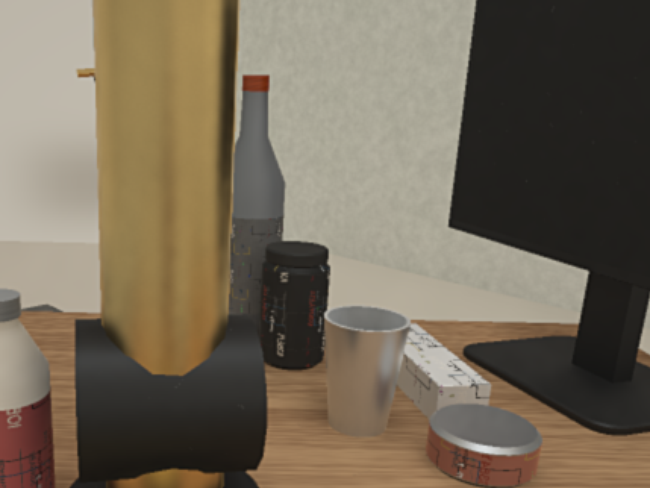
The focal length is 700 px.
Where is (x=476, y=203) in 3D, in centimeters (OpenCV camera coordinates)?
(18.6, -4.8, 93.0)

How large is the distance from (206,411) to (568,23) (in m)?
0.609

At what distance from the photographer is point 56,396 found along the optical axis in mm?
630

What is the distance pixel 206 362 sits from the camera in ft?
1.263

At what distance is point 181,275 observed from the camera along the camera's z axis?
364mm

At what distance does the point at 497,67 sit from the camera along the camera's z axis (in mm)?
893

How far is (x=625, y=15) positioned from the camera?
2.404 feet

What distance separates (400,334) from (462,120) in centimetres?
44.5

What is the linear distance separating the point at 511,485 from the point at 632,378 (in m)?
0.294

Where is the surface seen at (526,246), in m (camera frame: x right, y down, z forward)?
(0.226, 0.005, 0.851)

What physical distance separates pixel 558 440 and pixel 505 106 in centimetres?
41.0

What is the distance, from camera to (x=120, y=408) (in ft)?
1.187

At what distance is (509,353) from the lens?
81.9cm

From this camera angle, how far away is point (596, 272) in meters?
0.762
